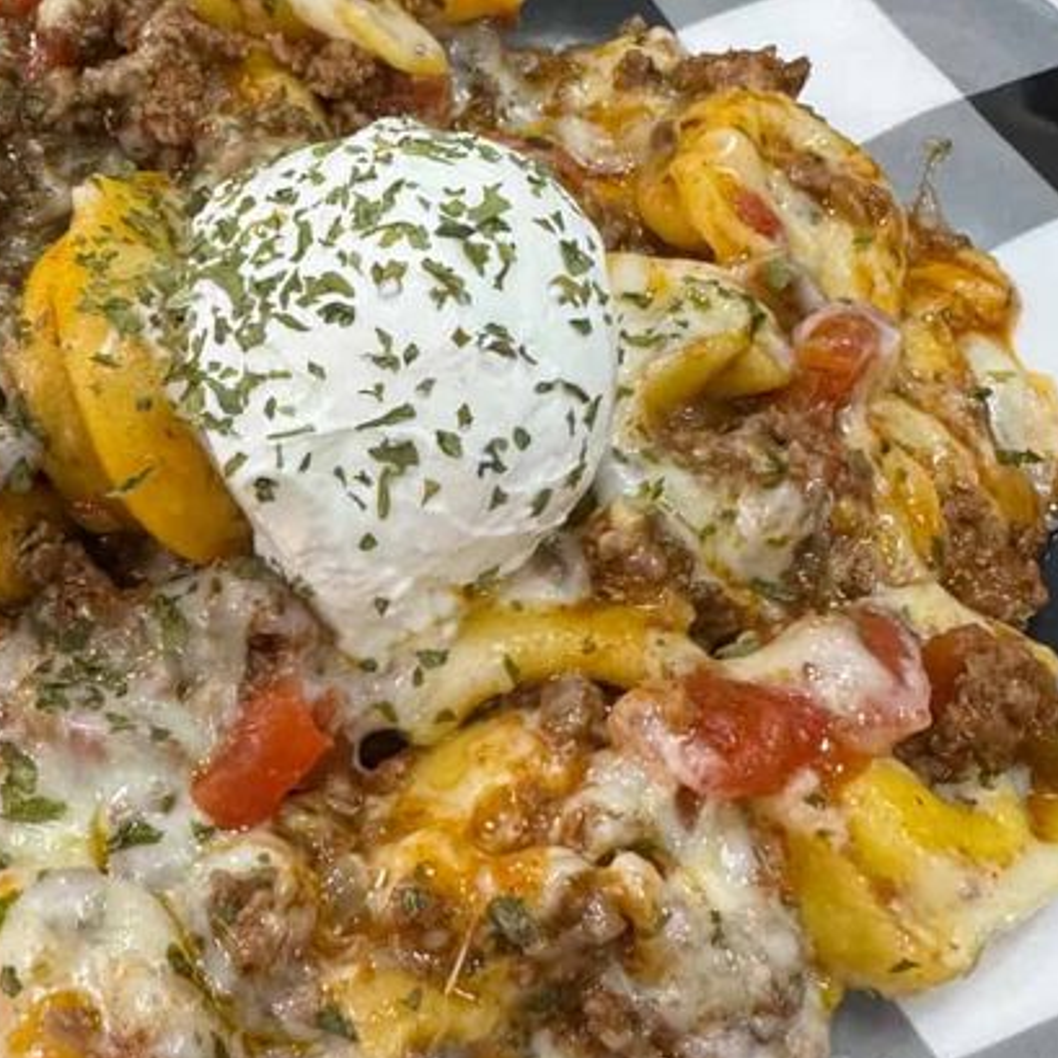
Input: Depth estimate for the diced tomato at (748, 735), please. Roughly is fine.
Output: around 29 cm
Input: Please tell me the depth of the dollop of sour cream as seen from the camera. Roughly is fine.
Output: around 29 cm
Input: Estimate the camera's range to point (14, 541). Roughly is fine.
Output: around 30 cm
Input: Camera distance of point (342, 857)? Roughly is fine.
Output: around 28 cm
Input: What's the distance to point (397, 283) from the camera position? Roughly is fine.
Output: around 29 cm
Input: Length of the straight line joining point (342, 857) and the dollop of sour cream at (397, 368)? Roughly is fine.
Output: around 4 cm
